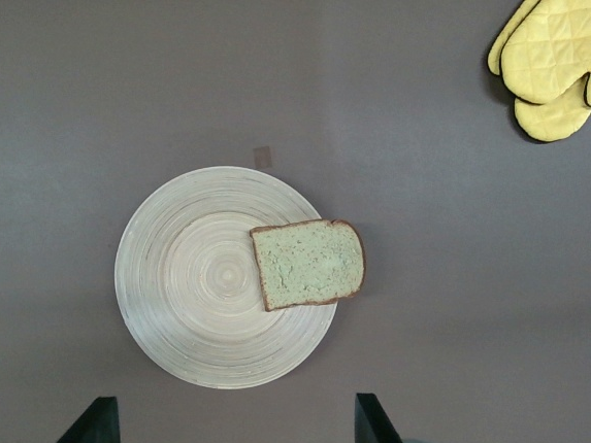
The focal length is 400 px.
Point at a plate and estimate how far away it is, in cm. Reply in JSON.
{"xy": [186, 273], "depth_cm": 56.4}
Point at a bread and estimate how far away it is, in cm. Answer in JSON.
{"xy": [309, 262], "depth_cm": 51.8}
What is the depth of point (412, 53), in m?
0.541
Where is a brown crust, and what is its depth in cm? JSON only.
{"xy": [333, 222], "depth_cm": 50.0}
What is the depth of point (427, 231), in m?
0.561
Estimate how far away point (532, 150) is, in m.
0.549
